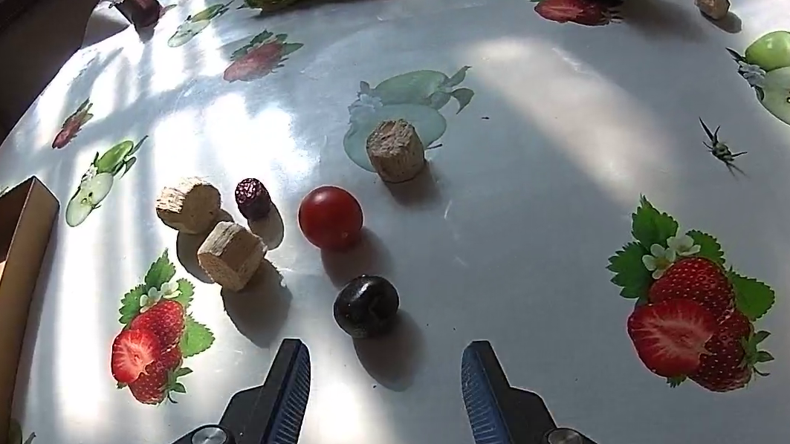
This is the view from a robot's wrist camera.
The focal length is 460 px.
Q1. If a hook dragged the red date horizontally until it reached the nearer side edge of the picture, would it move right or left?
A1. left

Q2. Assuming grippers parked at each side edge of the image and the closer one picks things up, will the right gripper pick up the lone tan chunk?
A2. yes

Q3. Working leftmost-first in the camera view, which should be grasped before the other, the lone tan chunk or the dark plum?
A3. the dark plum

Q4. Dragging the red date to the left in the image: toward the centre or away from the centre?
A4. away from the centre

